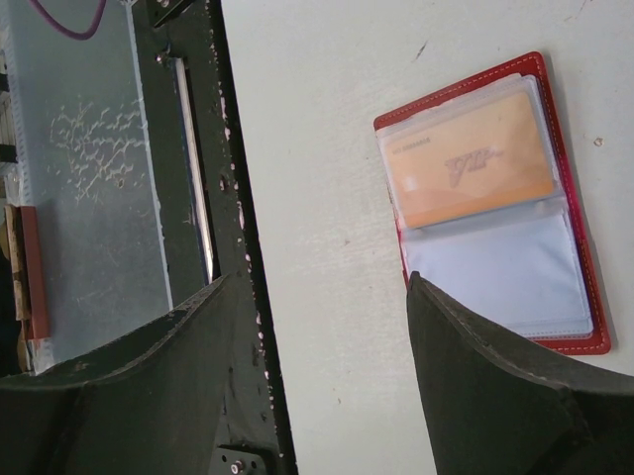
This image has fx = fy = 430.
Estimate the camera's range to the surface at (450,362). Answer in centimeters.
9.9 cm
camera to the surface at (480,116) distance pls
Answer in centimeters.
22.8 cm
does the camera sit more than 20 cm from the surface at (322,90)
yes
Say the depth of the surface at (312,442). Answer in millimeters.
334 mm
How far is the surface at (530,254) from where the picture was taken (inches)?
8.7 in
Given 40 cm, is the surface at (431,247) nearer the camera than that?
yes
